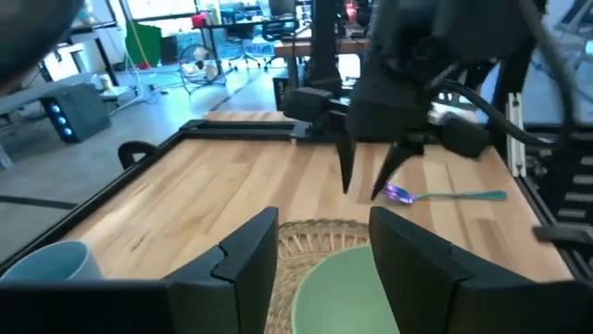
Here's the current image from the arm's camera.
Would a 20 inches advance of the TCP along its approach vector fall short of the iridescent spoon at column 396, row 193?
No.
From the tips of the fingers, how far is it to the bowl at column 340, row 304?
roughly 23.8 centimetres
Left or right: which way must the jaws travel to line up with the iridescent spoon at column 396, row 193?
Confirmed: right.
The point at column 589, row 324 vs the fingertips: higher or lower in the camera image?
The point at column 589, row 324 is lower in the camera image.
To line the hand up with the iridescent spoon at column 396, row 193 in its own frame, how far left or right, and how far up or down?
You'd move 15.6 centimetres right and 15.9 centimetres down.
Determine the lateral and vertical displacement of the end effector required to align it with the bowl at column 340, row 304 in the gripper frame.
Move 3.3 centimetres right and 18.3 centimetres down.
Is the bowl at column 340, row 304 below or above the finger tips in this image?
The bowl at column 340, row 304 appears below the finger tips in the image.
